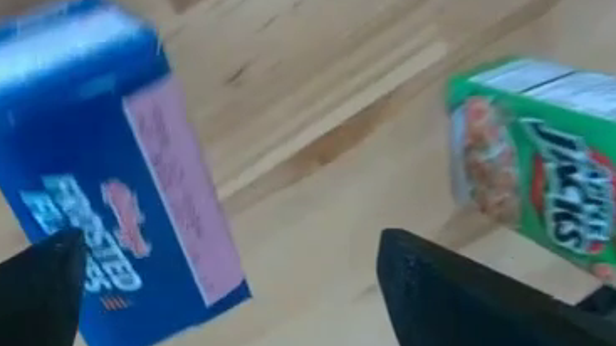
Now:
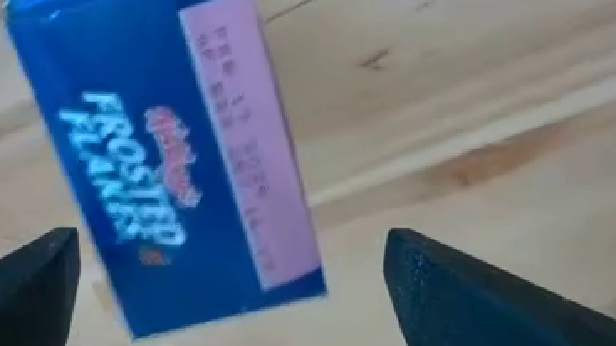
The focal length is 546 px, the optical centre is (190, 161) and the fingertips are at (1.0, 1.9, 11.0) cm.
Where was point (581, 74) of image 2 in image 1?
[392, 59]
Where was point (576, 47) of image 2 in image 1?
[385, 38]
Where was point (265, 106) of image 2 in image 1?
[192, 164]
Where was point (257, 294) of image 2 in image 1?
[203, 311]
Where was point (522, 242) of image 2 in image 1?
[374, 196]
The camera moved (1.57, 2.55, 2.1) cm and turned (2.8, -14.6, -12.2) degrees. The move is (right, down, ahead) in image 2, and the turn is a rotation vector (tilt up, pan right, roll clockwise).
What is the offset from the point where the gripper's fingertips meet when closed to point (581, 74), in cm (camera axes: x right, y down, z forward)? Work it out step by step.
Same point in image 1: (392, 59)
Lens distortion: small
Corrected for the turn = (392, 59) rotated by (-2.8, 14.6, 12.2) degrees = (586, 141)
Disparity in y = 141 - 74 = 67 px
Pixels from centre = 141 - 161 = -20 px
Depth = (focal length * move down - pixels from centre * move ahead) / disparity = (546 * 2.55 - (-20) * 2.1) / 67 = (1392.3 - (-42)) / 67 = 1434.3 / 67 = 21.4 cm
Right of the camera: about 15.6 cm
Down from the camera: about -3.4 cm
From the fingertips = (right, down, depth) - fingertips = (15.6, -3.4, 21.4) - (1.0, 1.9, 11.0) = (14.6, -5.3, 10.4) cm
Is that point where the fingertips would close? no
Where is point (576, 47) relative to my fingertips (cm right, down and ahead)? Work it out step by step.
Same point in image 1: (385, 38)
Lens distortion: small
Corrected for the turn = (385, 38) rotated by (-2.8, 14.6, 12.2) degrees = (581, 116)
Disparity in y = 116 - 47 = 69 px
Pixels from centre = 116 - 161 = -45 px
Depth = (focal length * move down - pixels from centre * move ahead) / disparity = (546 * 2.55 - (-45) * 2.1) / 69 = (1392.3 - (-94.5)) / 69 = 1486.8 / 69 = 21.5 cm
Right of the camera: about 15.5 cm
Down from the camera: about -4.5 cm
From the fingertips = (right, down, depth) - fingertips = (15.5, -4.5, 21.5) - (1.0, 1.9, 11.0) = (14.5, -6.4, 10.5) cm
Is that point where the fingertips would close? no
